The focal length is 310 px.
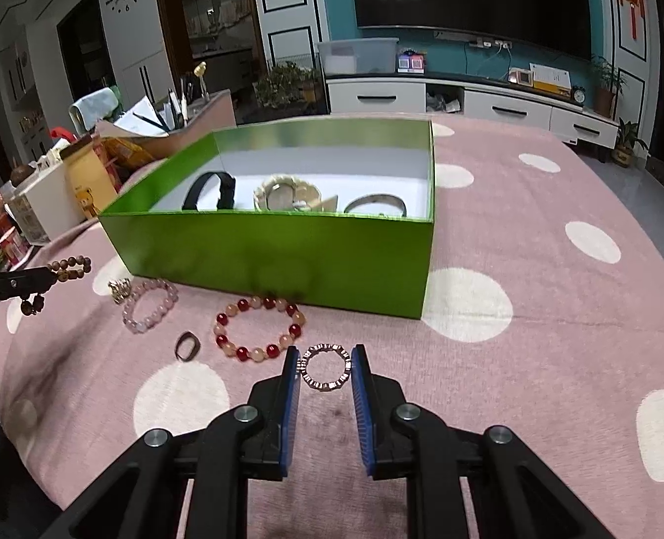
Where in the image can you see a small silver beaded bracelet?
(325, 366)

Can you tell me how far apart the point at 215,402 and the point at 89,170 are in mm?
433

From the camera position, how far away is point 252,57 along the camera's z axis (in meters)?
3.162

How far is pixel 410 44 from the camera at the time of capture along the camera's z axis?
1.570 meters

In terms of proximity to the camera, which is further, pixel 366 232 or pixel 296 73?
pixel 296 73

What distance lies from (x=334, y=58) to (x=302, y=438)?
194.4 cm

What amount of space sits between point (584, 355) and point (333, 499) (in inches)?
6.94

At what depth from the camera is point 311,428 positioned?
0.142m

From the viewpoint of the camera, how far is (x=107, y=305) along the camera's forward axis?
22.9cm

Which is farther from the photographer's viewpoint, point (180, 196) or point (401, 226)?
point (180, 196)

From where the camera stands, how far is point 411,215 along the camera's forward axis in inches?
10.69

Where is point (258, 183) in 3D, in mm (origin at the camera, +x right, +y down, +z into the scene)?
(-92, -108, 363)

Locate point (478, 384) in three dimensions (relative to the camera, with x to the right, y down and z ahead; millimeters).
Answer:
(82, 64, 148)

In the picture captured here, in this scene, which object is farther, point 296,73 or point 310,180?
point 296,73

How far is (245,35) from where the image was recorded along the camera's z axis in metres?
2.972

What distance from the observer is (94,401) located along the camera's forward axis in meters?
0.154

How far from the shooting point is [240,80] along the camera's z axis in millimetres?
3124

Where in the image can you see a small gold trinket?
(119,288)

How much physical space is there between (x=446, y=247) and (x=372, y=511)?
198 mm
